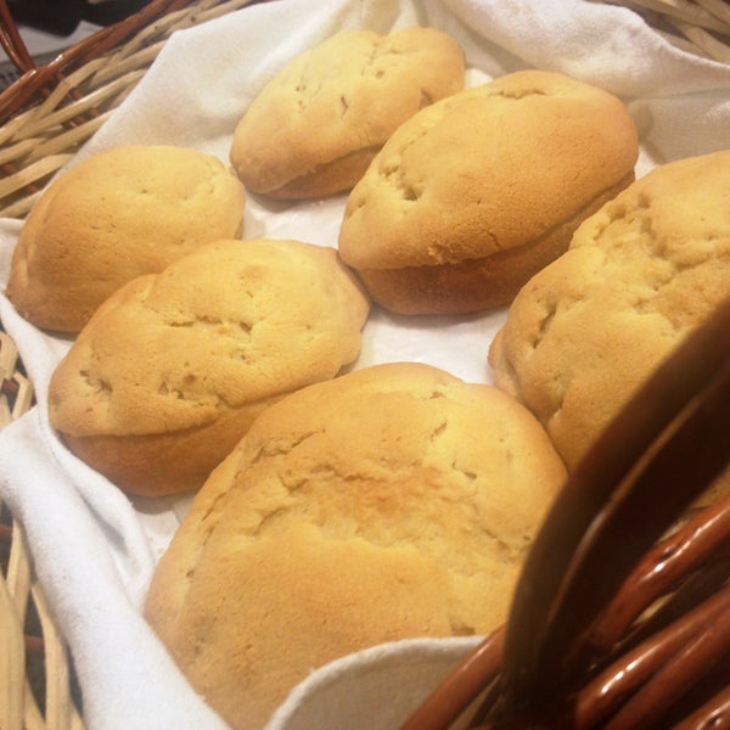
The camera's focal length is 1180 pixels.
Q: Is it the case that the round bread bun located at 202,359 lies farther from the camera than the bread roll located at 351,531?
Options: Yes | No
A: Yes
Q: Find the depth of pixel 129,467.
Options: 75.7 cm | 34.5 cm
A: 34.5 cm
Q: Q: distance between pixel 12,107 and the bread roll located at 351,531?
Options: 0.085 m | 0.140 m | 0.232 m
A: 0.232 m
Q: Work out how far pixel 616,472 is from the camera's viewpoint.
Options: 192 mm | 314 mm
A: 192 mm
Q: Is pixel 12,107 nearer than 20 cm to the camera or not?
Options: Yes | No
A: No
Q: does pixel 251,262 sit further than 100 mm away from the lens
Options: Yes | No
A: Yes
